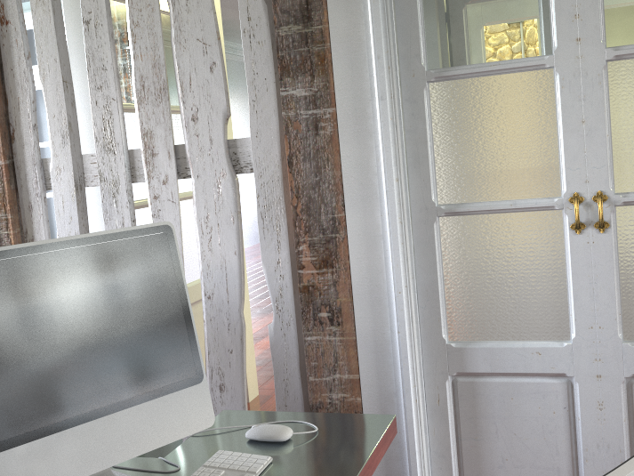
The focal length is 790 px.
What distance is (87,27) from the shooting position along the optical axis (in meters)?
2.72

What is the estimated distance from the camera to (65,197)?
284 cm

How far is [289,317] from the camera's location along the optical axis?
8.63 ft

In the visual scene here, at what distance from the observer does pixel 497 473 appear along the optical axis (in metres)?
2.50

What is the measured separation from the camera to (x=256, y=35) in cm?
254

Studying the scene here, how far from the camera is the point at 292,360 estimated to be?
2.65 metres

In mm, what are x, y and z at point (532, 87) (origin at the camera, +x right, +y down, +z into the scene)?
(629, -440, 2314)

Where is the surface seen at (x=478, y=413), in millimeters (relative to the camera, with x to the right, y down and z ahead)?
(504, 546, 2489)

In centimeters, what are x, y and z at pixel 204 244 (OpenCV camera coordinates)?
(-38, 2, 269)

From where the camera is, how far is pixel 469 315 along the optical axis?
8.08ft

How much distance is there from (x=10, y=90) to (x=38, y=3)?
1.10ft

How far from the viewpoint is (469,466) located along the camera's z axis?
99.3 inches

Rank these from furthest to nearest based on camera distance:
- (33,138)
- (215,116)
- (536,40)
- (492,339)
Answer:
(33,138) > (215,116) > (492,339) > (536,40)

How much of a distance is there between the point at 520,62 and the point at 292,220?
0.86 metres

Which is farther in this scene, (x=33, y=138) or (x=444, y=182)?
(x=33, y=138)

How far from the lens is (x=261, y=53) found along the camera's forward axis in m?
2.54

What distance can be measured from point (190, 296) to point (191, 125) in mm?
1435

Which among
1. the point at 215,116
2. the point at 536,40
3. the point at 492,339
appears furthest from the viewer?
the point at 215,116

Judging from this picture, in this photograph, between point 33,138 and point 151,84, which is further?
point 33,138

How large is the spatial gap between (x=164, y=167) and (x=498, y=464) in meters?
1.46

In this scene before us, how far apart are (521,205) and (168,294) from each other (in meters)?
1.23

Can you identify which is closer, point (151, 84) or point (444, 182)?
point (444, 182)

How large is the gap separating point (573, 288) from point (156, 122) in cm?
146
